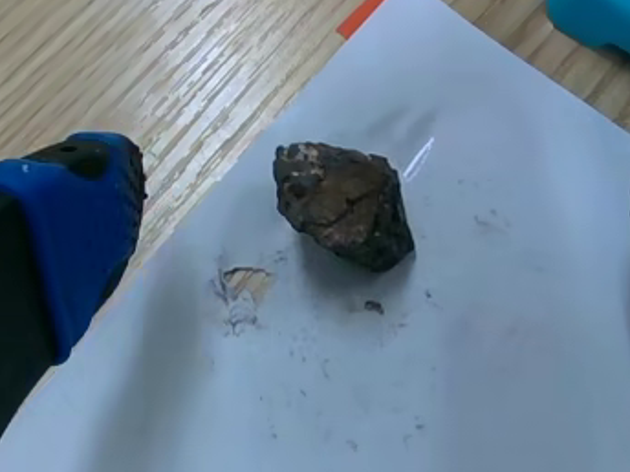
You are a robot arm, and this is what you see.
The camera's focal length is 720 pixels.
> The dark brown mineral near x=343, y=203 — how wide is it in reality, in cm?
It's about 2.4 centimetres across.
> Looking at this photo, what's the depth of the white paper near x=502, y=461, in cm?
About 12.2 centimetres from the camera.
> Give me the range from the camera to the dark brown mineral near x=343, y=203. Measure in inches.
Its depth is about 4.7 inches.
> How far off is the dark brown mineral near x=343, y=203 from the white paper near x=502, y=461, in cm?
Somewhere around 5.2 centimetres.
